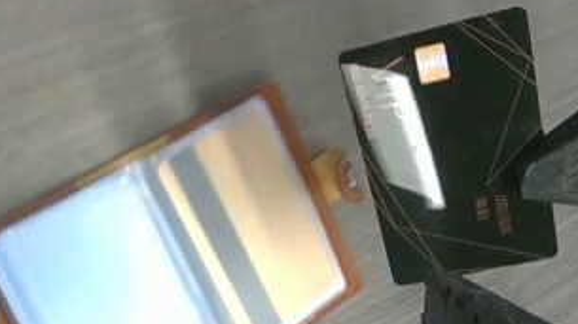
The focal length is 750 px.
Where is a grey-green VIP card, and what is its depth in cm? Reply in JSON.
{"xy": [444, 97], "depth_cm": 21.6}
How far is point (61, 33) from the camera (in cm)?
28.5
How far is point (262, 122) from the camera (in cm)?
31.5
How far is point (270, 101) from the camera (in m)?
0.320
